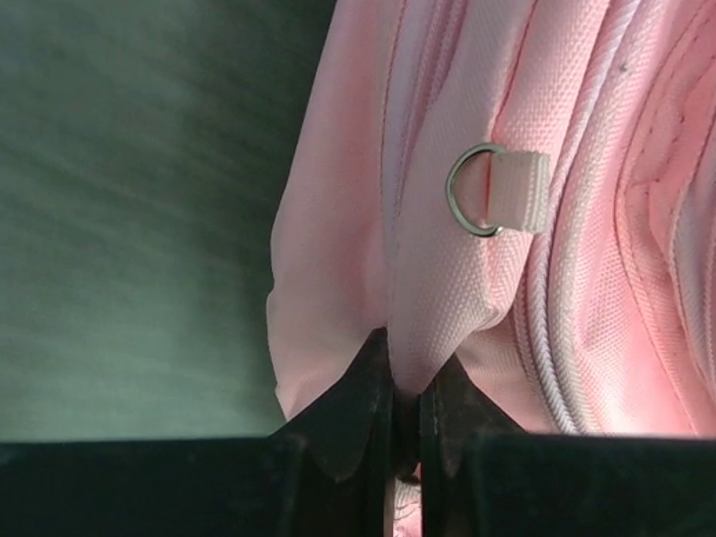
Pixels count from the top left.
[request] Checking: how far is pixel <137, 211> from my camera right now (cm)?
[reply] 16.7 centimetres
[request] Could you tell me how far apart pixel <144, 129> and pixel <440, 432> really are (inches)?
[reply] 4.7 inches
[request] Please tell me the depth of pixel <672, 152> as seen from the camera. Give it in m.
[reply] 0.123 metres
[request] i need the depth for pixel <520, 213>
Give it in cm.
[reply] 10.0 centimetres
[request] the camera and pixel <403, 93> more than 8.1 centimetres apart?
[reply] Yes
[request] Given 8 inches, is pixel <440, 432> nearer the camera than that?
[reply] Yes
